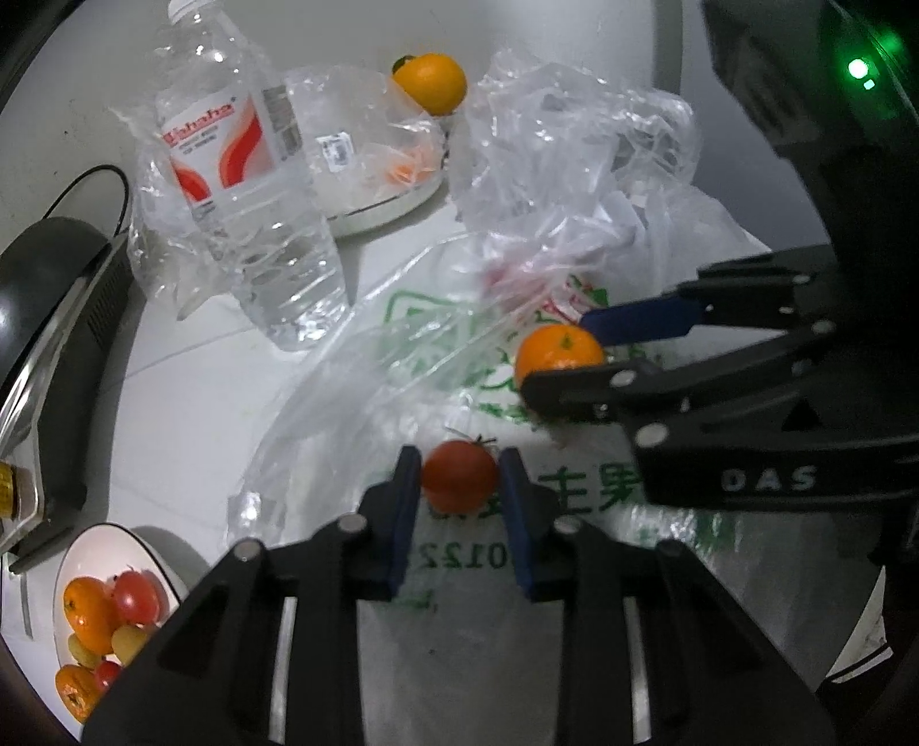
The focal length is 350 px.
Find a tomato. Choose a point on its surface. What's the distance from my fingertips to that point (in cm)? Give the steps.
Where the fingertips would meet: pixel (456, 462), depth ≈ 13.1 cm
Tomato: pixel (459, 484), depth ≈ 11.7 cm
Forward = object depth - fingertip depth = 11.7 - 13.1 = -1.4 cm
Right of the fingertips ≈ 0.1 cm
Down from the fingertips ≈ 0.4 cm
Distance = √(forward² + right² + down²) = √((-1.4)² + 0.1² + 0.4²) = 1.5 cm
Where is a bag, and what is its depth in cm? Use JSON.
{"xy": [459, 631], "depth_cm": 10.4}
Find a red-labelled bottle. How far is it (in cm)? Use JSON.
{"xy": [252, 194], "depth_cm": 12.6}
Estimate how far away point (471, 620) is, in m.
0.107
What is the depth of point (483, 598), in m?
0.112
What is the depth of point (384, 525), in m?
0.081
